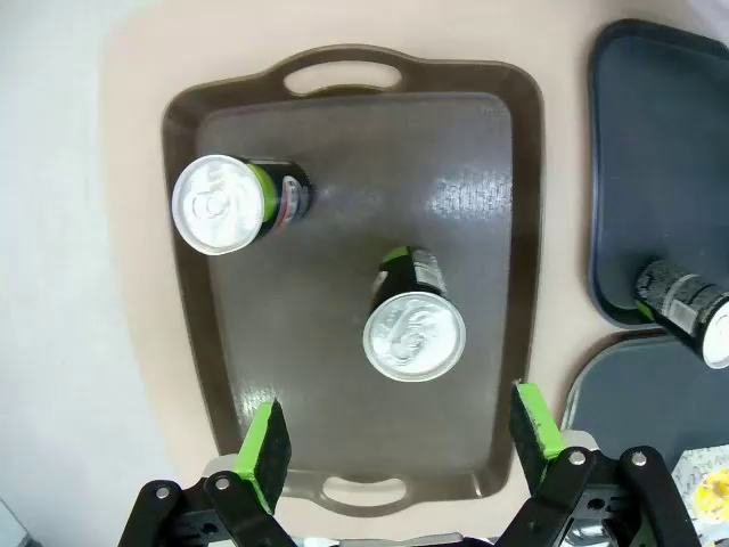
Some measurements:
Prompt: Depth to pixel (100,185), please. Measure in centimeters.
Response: 31.5

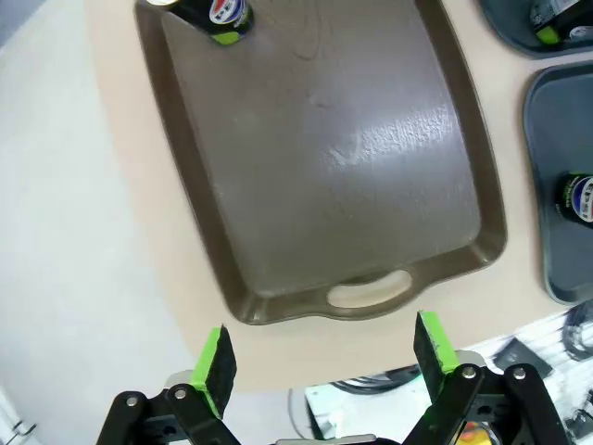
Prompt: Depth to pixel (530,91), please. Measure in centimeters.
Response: 25.3

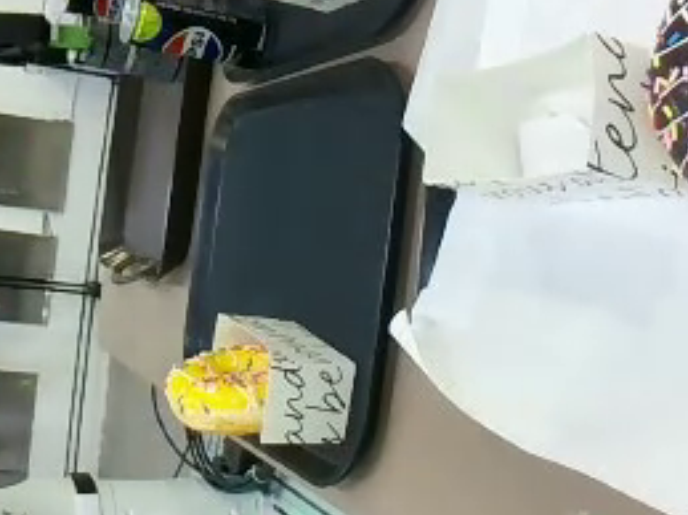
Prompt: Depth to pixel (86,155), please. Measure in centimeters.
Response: 335.7

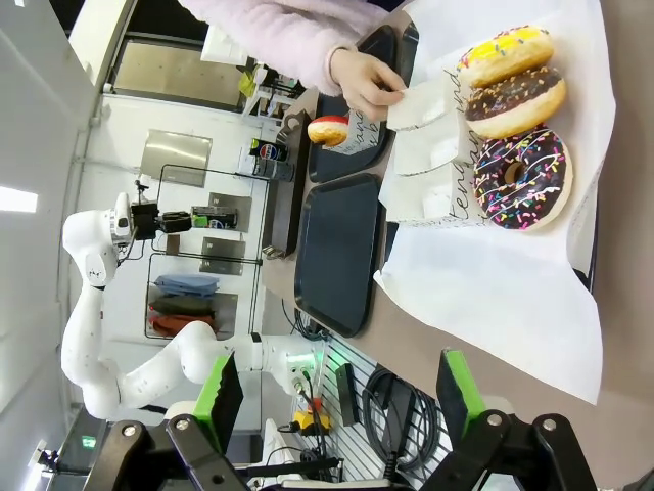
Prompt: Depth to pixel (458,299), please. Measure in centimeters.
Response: 35.2

